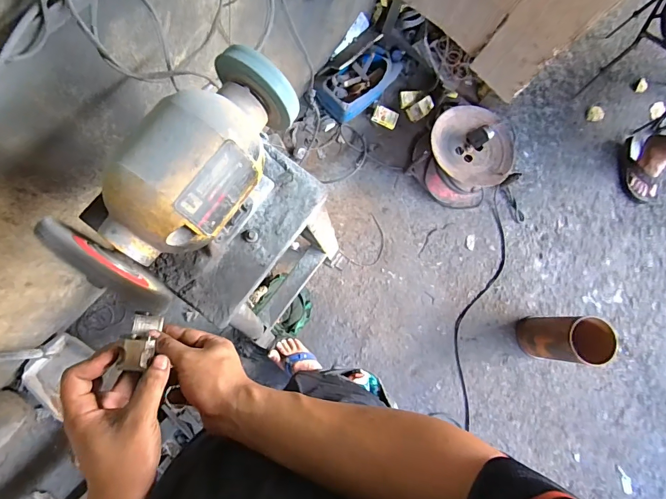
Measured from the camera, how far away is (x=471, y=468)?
0.28 m

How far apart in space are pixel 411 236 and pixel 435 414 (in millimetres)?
608

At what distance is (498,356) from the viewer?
1376mm

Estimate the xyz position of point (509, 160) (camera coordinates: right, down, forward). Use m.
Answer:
(0.572, -0.292, 1.319)

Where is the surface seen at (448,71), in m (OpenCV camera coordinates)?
(0.387, -0.606, 1.350)

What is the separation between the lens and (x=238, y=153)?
39.3 cm

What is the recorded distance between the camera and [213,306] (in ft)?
1.72

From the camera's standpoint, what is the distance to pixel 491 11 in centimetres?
105.5

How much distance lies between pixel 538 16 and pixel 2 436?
1.84 meters

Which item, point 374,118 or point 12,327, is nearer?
point 12,327

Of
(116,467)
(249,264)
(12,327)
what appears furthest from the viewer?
(12,327)

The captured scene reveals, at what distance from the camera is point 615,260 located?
1.49 metres

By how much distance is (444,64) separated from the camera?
1332 mm

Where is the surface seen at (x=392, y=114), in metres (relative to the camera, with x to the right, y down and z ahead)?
(0.213, -0.497, 1.448)

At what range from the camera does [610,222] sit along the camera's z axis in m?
1.51

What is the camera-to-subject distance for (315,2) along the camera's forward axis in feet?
3.54

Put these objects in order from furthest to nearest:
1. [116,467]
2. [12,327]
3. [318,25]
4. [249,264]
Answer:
[318,25], [12,327], [249,264], [116,467]

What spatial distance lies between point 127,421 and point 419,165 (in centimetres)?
125.2

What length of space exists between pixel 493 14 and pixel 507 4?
48 mm

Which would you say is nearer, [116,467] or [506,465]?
[506,465]

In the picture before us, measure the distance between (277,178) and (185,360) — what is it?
29.6 centimetres

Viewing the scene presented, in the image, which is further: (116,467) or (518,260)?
(518,260)

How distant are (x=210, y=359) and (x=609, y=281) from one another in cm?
157.5
